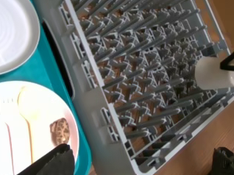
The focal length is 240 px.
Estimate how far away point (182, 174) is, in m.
0.57
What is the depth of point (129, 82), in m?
0.54
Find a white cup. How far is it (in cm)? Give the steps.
Position in the image: (210, 73)
Edge pixels: (219, 58), (219, 88)
Apparent size = 88 - 58 = 30 px
Real size: about 6.5 cm
Distance from the camera = focal length * real size / apparent size = 240 * 6.5 / 30 = 52.0 cm
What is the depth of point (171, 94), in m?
0.60
